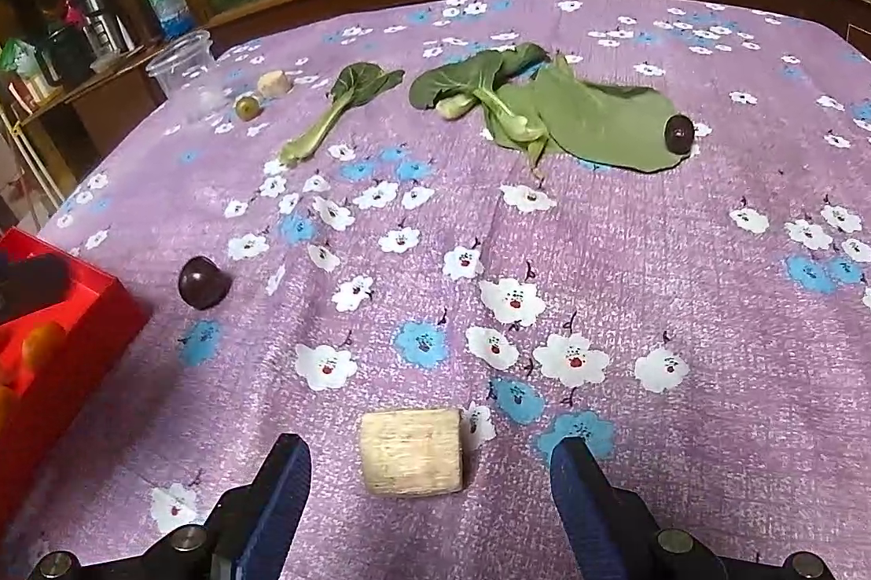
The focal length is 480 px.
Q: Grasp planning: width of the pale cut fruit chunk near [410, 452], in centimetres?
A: 3.0 centimetres
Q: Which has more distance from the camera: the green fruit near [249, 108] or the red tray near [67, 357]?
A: the green fruit
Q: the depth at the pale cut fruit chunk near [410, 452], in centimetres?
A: 13.8 centimetres
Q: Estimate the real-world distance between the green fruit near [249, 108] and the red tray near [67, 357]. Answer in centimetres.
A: 28.9 centimetres
